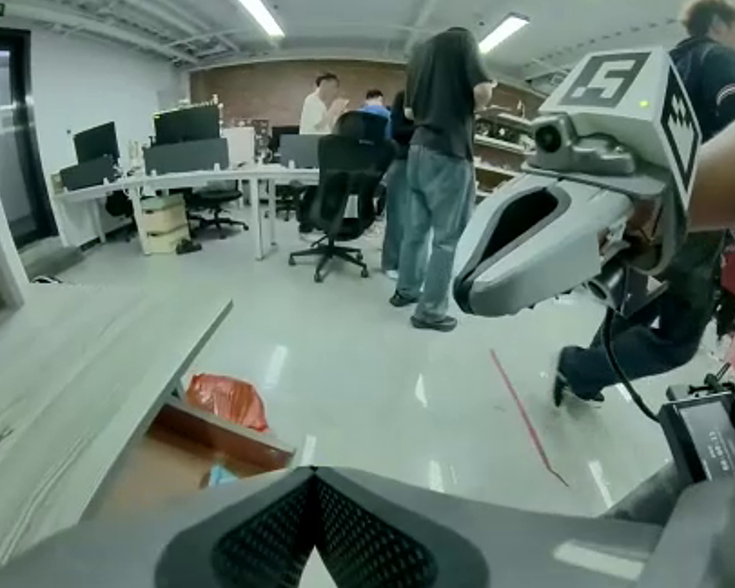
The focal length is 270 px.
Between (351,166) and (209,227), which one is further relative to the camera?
(209,227)

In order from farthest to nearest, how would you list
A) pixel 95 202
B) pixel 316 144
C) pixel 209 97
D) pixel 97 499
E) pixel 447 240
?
pixel 209 97
pixel 95 202
pixel 316 144
pixel 447 240
pixel 97 499

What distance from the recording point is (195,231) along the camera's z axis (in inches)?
112.70

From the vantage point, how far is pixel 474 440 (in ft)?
3.18

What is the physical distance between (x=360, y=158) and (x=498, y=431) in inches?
65.17

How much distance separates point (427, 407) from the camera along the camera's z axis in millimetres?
1091

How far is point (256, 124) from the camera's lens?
197.1 cm

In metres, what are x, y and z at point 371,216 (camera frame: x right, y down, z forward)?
(0.034, -0.568, 2.023)

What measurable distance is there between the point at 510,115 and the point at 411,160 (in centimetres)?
365.7

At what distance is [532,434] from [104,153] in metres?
3.82

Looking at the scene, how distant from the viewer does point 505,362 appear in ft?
4.75

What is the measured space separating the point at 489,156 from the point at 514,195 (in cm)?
485.9

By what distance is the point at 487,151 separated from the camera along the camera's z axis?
410.8cm

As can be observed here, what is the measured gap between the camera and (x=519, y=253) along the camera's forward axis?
5.43 inches

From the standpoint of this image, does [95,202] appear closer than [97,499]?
No

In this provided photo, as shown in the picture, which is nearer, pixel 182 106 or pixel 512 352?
pixel 512 352

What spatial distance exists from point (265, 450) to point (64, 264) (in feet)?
11.00

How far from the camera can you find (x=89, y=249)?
91.21 inches

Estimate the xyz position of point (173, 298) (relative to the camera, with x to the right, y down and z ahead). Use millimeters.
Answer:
(-213, 0, 255)

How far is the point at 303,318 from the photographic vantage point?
1557 millimetres

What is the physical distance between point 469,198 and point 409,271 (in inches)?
22.54

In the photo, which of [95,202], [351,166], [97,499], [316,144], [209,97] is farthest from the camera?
[209,97]

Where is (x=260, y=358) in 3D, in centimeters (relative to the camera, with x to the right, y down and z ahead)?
(-50.7, 30.3, 120.3)
